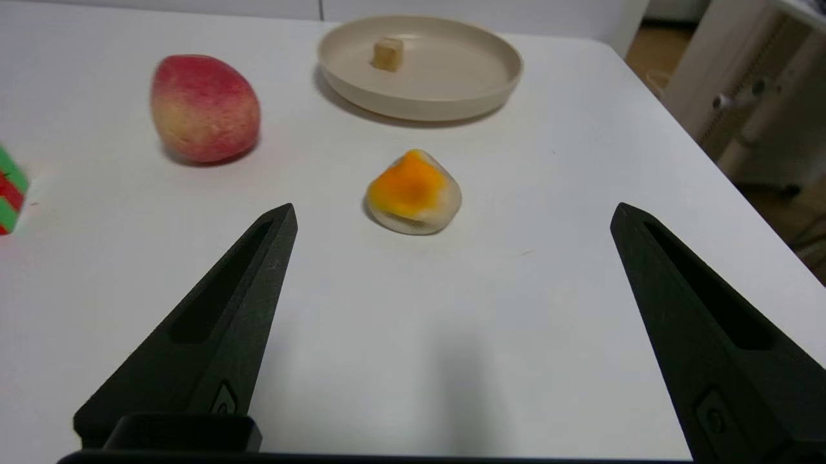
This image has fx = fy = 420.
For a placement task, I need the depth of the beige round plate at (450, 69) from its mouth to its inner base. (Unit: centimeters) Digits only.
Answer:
2.8
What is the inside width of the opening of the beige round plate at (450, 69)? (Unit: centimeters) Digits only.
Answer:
20.3
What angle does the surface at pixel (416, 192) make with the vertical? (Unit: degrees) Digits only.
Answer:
36
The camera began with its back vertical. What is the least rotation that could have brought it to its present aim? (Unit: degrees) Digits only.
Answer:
45
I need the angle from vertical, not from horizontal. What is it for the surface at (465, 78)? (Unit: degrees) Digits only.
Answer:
89
